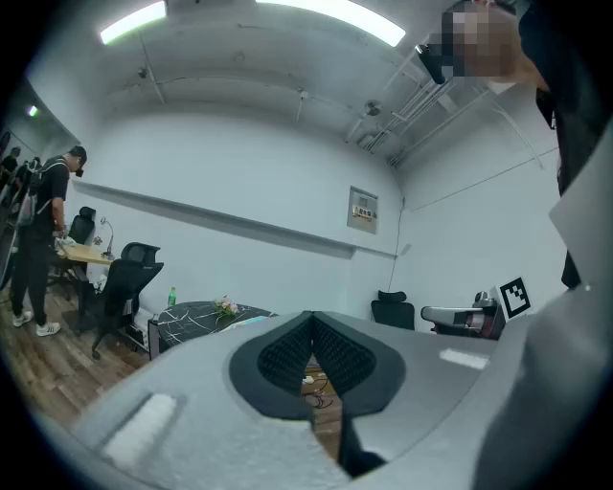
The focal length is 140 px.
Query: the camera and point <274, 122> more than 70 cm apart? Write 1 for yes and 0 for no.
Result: 1
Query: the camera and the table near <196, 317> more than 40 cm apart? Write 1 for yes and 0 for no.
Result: 1
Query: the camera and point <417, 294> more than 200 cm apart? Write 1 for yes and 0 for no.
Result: 0
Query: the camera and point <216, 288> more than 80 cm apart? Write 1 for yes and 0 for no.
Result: 1
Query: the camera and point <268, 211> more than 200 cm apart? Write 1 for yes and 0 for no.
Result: 0
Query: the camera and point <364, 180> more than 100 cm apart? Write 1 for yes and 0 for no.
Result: 1
